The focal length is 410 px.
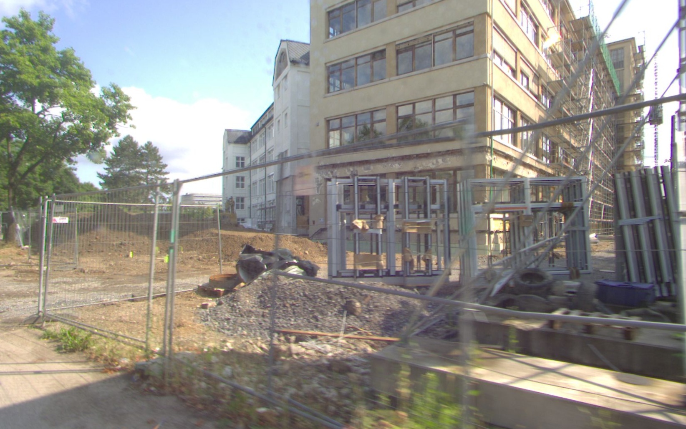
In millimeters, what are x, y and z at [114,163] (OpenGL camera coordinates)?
(-44019, 9321, -79271)

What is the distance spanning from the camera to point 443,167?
23.8 meters

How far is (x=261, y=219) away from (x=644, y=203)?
221 ft

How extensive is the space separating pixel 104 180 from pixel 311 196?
65357 mm

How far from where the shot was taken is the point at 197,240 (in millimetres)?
19983

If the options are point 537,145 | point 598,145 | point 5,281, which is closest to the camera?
point 5,281

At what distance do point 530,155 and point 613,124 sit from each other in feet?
134

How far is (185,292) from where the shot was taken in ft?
29.2

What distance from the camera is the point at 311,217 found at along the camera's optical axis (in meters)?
30.3

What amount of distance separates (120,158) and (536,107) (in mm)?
88493

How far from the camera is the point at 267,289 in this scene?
7573 millimetres

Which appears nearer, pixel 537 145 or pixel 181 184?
pixel 181 184

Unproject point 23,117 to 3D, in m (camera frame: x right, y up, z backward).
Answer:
(-14.90, 4.32, -19.30)

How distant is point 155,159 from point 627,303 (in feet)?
281

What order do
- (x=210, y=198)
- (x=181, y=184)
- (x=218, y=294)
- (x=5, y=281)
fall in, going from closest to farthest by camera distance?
(x=210, y=198) → (x=181, y=184) → (x=218, y=294) → (x=5, y=281)

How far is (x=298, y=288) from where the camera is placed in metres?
7.30

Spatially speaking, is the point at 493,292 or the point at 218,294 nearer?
the point at 493,292

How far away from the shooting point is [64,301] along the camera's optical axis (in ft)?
28.5

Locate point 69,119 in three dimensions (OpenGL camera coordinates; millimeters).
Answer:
(-13165, 4356, -19849)

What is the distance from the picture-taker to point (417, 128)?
2.30m

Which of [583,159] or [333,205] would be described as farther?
[583,159]

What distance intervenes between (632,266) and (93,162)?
73.2 feet

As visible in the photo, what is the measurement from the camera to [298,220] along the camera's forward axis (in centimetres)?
4244
